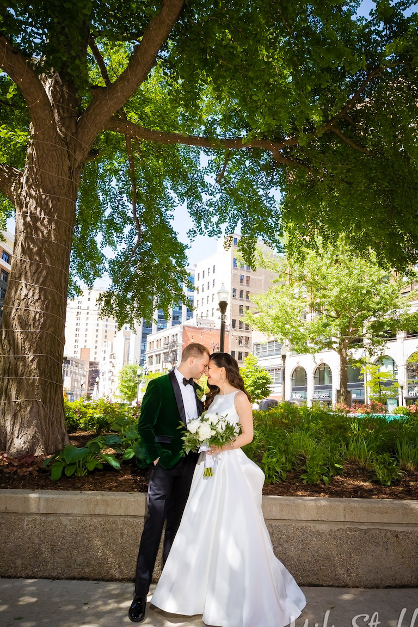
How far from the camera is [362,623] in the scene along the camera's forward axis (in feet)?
12.7

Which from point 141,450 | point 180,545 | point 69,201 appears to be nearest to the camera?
point 180,545

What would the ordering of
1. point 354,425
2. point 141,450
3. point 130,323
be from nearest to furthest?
point 141,450
point 354,425
point 130,323

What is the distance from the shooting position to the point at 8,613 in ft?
12.4

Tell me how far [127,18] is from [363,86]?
435 cm

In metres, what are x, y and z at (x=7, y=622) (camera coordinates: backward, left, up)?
(-3.58, 1.62, -2.48)

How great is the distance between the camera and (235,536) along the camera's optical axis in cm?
392

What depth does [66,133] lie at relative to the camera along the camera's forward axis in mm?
7076

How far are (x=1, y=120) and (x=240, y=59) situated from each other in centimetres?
596

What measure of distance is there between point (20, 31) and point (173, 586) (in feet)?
24.0

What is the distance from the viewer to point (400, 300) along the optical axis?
29.4 meters

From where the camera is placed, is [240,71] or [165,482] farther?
[240,71]

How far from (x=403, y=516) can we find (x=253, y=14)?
6322 mm

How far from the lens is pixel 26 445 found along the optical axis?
5.94 metres

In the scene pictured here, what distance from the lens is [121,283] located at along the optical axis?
1219cm

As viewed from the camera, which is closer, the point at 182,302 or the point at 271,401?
the point at 182,302

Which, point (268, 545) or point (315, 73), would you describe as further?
point (315, 73)

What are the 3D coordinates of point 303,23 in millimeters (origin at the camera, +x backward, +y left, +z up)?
(-6358, -1265, 3887)

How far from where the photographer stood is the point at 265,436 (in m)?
7.35

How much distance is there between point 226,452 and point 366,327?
28361 millimetres

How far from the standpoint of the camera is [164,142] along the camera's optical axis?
881 cm

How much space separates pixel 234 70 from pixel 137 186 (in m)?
6.17

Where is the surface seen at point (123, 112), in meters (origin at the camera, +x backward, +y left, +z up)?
(-9.46, 1.74, 4.07)
